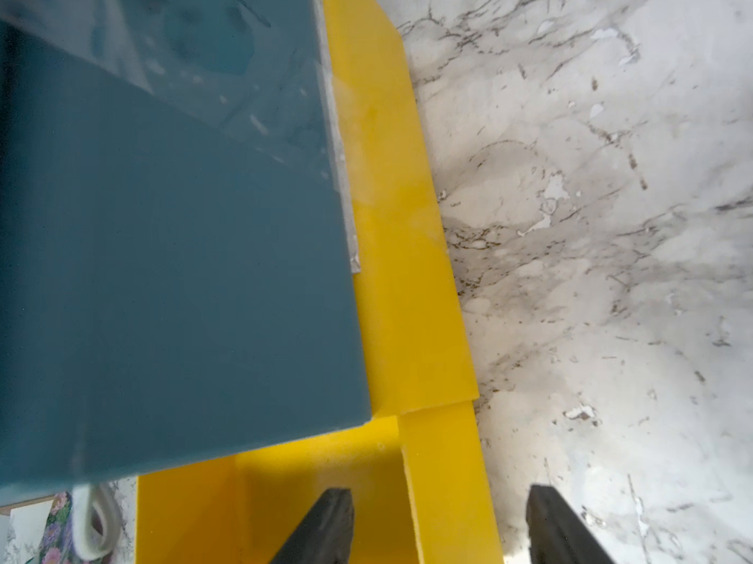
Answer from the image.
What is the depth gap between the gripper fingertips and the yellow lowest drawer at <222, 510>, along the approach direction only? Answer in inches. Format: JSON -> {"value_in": 3.4}
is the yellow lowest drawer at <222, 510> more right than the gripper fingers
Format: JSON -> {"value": false}
